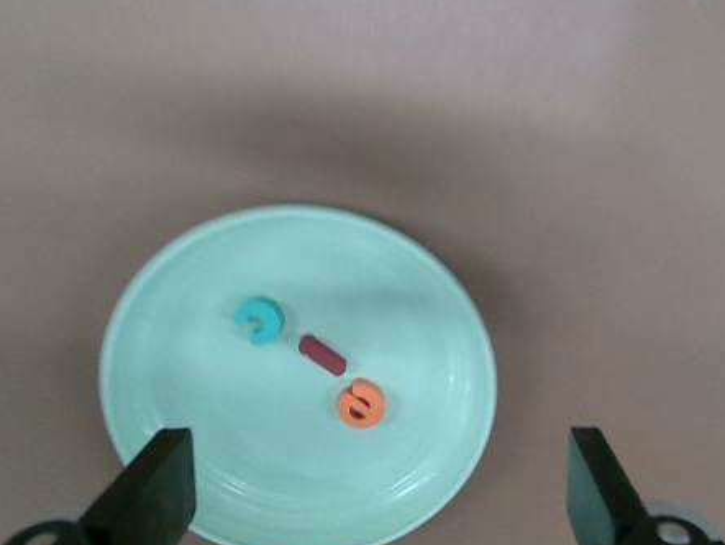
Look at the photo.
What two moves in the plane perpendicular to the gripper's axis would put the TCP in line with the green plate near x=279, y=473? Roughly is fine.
left 7 cm; down 11 cm
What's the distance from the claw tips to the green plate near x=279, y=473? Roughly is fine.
22 cm
